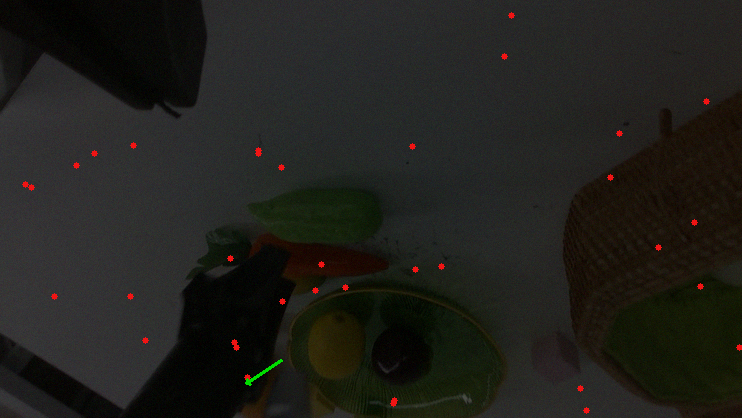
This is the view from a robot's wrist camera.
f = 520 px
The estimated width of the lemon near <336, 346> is 2.4 inches.
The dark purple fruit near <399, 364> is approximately 2.5 inches in width.
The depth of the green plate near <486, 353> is 22.9 inches.
